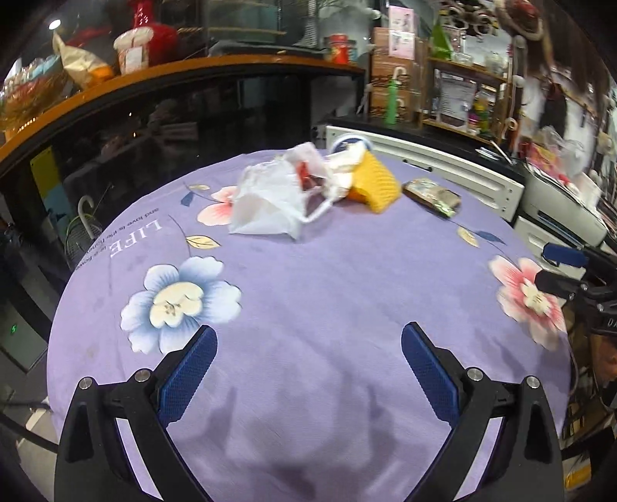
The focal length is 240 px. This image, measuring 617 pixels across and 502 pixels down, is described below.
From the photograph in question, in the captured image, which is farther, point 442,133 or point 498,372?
point 442,133

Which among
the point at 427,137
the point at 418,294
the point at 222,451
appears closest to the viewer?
the point at 222,451

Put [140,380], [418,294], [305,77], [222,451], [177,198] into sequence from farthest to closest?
[305,77] > [177,198] > [418,294] > [222,451] > [140,380]

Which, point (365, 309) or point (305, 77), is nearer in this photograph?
point (365, 309)

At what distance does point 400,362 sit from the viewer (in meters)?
0.167

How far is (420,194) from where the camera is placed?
1.162 ft

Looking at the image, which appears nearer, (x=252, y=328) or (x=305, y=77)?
(x=252, y=328)

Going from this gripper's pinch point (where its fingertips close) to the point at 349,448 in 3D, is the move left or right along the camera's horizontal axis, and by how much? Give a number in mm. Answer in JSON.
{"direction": "right", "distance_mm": 27}

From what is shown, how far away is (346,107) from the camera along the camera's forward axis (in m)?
1.125

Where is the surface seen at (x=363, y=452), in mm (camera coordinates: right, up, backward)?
(37, -130, -116)

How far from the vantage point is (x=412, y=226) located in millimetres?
310

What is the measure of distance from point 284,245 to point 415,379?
20.1 centimetres

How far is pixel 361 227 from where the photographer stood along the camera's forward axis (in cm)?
30.8

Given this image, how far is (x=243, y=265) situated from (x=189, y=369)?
17.9 centimetres

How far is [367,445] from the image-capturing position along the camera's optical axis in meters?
0.120

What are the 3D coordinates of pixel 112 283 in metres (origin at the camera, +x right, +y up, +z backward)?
(-0.259, -0.032, -0.229)

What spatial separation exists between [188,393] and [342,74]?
1.239 m

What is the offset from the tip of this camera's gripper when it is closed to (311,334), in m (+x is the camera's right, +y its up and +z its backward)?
(0.002, -0.028, -0.061)

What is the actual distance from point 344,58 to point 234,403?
46.34 inches

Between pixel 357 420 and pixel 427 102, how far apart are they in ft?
3.871

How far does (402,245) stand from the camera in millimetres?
279

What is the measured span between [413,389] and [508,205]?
0.784m

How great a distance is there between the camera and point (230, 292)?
226mm

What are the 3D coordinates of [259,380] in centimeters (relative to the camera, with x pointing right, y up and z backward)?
(-3.8, -9.2, -16.0)

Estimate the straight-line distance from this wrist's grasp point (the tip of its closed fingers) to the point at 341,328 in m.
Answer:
0.075

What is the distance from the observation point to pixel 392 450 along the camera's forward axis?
0.115 m

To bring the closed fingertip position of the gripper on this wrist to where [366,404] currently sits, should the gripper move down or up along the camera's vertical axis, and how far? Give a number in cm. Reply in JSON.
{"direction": "down", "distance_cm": 7.0}
